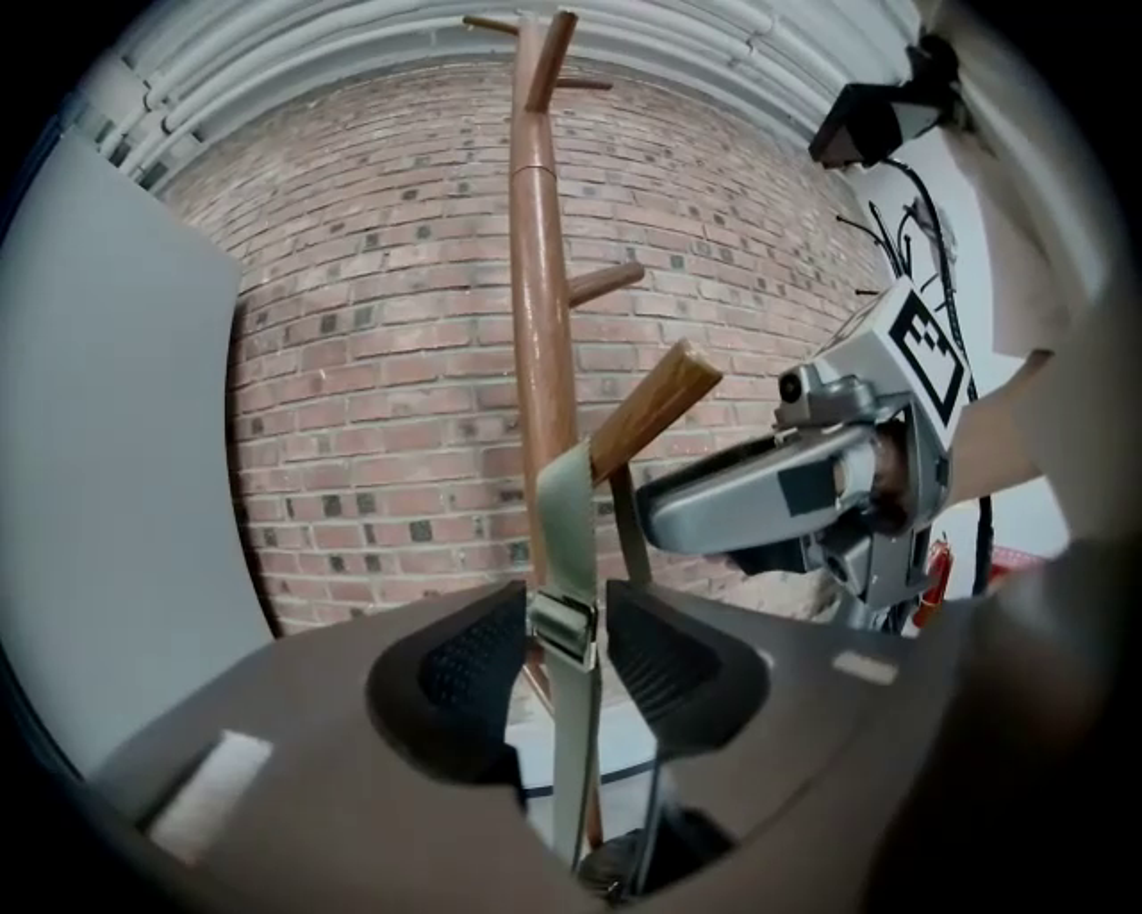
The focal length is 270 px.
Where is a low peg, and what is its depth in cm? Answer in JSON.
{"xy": [659, 409], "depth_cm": 7.7}
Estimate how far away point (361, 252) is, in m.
0.379
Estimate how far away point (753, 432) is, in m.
0.563
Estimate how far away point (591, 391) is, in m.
0.486
